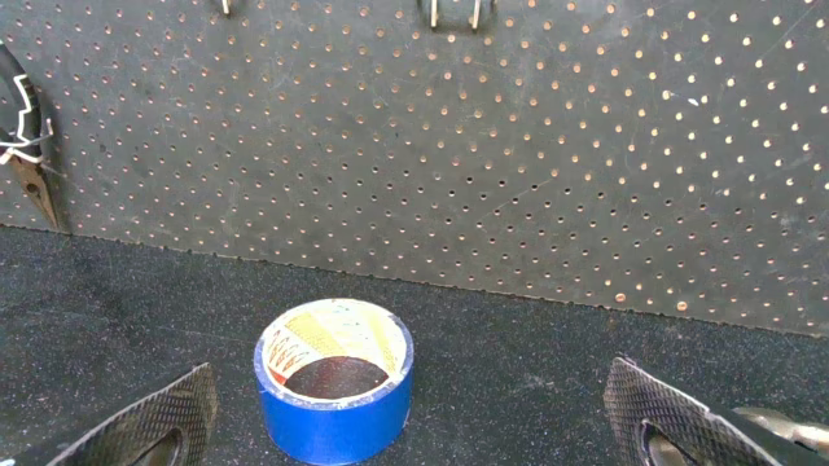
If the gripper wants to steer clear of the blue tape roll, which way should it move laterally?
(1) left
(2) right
(2) right
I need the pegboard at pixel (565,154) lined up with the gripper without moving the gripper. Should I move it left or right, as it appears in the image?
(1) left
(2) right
(1) left
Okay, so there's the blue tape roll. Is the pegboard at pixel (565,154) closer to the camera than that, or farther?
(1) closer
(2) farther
(2) farther
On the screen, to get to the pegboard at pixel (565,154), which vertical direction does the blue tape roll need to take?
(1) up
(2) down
(1) up
